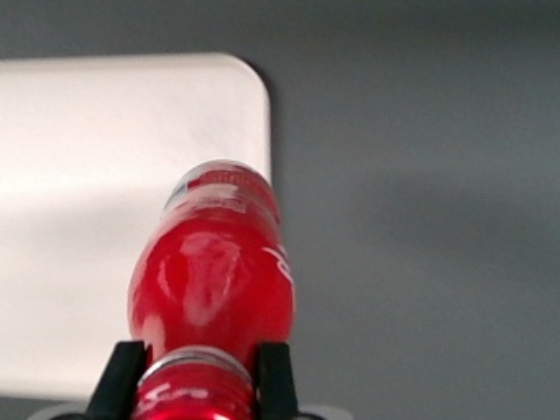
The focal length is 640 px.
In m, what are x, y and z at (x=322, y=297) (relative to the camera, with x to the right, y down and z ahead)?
(0.031, 0.064, 0.479)

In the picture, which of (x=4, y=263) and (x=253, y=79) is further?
(x=4, y=263)

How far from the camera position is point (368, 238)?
18.46 inches

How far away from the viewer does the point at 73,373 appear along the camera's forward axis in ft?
1.653

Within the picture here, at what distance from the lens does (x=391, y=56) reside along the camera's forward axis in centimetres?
44.4

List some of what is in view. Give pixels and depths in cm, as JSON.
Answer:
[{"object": "bottle", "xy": [212, 268], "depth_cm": 17.3}]

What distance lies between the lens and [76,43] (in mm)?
456

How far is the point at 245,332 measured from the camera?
161 mm

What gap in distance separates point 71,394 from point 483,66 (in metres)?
0.401

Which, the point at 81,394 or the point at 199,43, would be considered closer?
the point at 199,43

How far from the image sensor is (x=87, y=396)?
507 millimetres

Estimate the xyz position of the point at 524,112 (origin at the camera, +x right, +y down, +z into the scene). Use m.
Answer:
(0.168, -0.068, 0.445)

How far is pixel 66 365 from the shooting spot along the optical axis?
0.503 meters

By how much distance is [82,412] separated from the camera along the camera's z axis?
0.385 ft

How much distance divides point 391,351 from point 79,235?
25.1 cm

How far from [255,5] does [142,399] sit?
0.365 metres

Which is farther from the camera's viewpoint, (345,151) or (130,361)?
(345,151)

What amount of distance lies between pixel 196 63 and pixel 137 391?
351 millimetres
